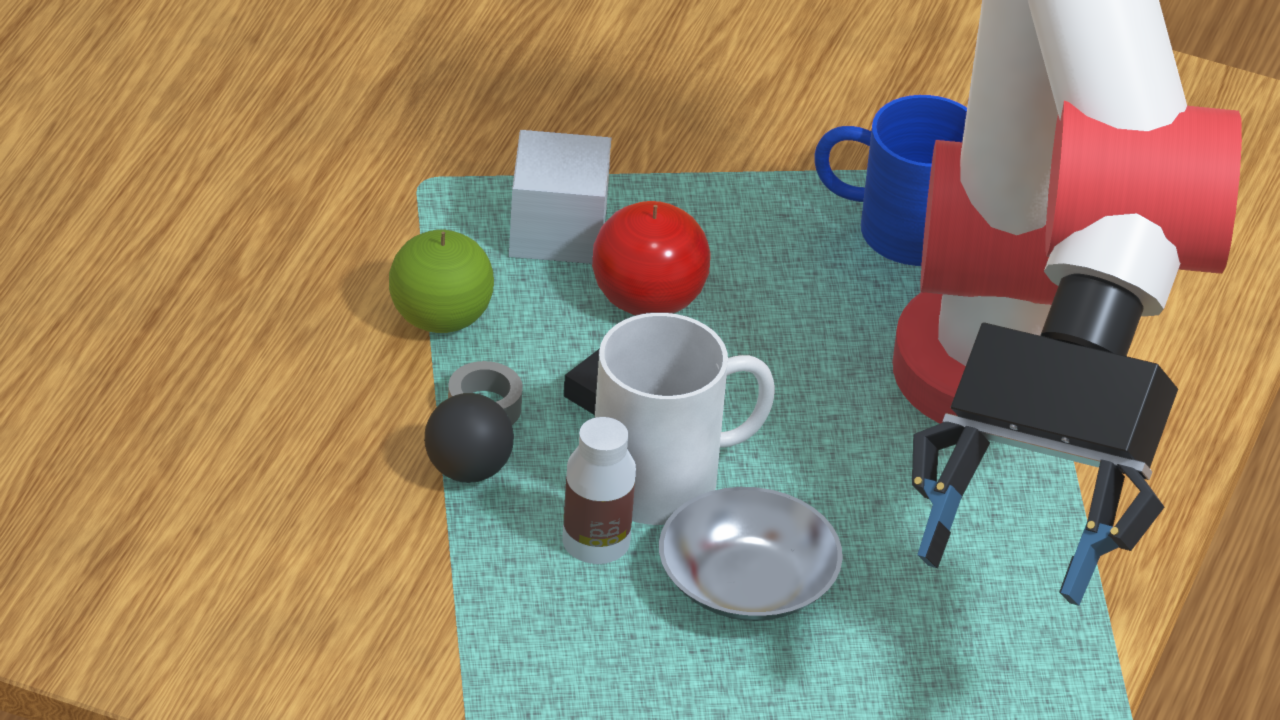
depth reading for the ball at pixel (x=469, y=437): 3.1 m.
camera range to the spot at pixel (x=565, y=251): 3.3 m.
measured depth of the bowl at pixel (x=750, y=552): 3.1 m.
estimated depth of the spot at pixel (x=929, y=266): 3.1 m.
viewer distance to the mug at pixel (x=895, y=170): 3.3 m.
shallower of the spot at pixel (x=1228, y=536) and the spot at pixel (x=1028, y=278): The spot at pixel (x=1028, y=278).
viewer distance to the spot at pixel (x=407, y=171): 3.4 m.
